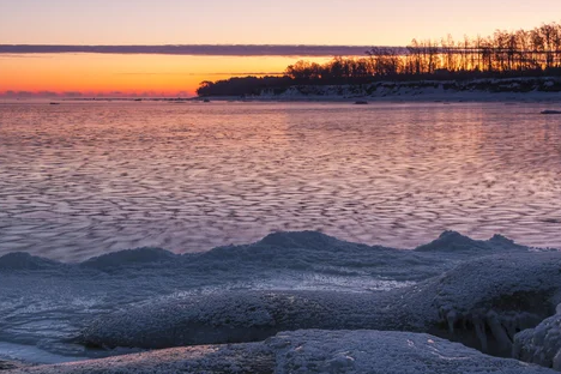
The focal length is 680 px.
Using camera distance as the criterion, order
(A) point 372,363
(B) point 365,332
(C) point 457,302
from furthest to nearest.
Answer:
(C) point 457,302 > (B) point 365,332 > (A) point 372,363

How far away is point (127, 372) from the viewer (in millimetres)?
3374

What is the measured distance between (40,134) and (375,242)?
2609cm

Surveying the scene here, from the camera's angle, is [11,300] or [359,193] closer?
[11,300]

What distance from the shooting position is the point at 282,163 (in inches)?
709

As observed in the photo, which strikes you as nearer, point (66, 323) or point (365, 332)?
point (365, 332)

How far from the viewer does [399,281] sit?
245 inches

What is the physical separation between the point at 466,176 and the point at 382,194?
328 cm

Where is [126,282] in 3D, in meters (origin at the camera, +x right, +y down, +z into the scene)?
(-1.41, 0.87, 6.28)

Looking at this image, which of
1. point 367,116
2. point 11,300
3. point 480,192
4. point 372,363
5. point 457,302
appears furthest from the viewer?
point 367,116

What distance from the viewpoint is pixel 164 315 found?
4.86 meters

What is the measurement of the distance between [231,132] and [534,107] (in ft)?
122

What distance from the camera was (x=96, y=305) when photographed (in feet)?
18.5

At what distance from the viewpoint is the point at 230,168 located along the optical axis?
55.5 feet

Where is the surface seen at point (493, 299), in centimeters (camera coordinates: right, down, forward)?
(142, 75, 457)

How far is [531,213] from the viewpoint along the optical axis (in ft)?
33.0

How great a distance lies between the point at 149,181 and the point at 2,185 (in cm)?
291

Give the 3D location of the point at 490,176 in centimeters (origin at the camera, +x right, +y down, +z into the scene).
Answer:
(448, -22, 1459)

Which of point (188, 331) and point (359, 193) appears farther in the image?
point (359, 193)

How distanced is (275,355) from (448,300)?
63.7 inches

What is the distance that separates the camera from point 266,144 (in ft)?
82.6

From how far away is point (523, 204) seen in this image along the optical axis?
10961 mm

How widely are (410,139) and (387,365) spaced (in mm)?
23541
